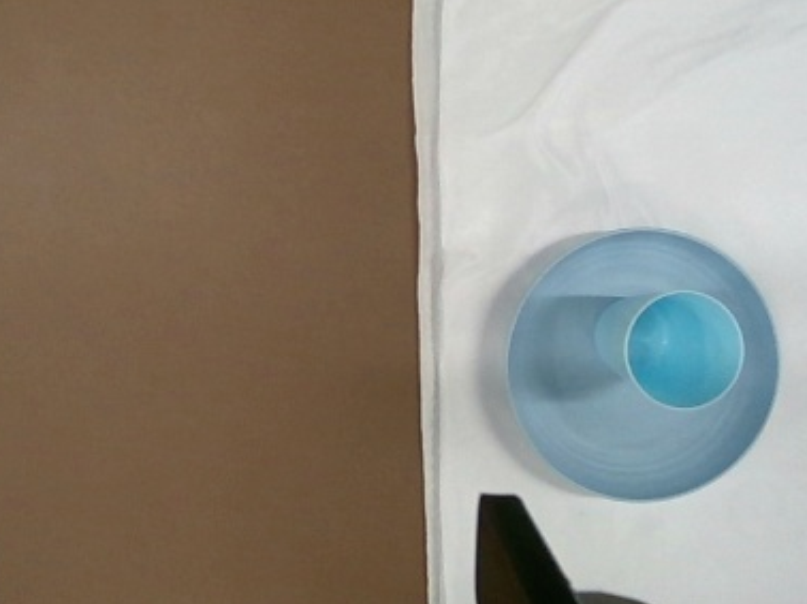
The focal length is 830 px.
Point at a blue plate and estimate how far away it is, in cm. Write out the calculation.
Location: (635, 449)
Edge pixels: (509, 363), (778, 363)
Span in the image = 778 - 509 = 269 px
Real span: about 19.6 cm
Distance from the camera = focal length * real span / span in the image = 830 * 19.6 / 269 = 60.5 cm
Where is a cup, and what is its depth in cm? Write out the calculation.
Location: (673, 342)
Edge pixels: (662, 292), (678, 407)
Span in the image = sqrt((678 - 662)^2 + (407 - 292)^2) = 116 px
Real span: about 7.7 cm
Distance from the camera = focal length * real span / span in the image = 830 * 7.7 / 116 = 55.1 cm
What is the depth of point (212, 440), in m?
0.622
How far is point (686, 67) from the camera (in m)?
0.610
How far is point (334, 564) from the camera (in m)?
0.623
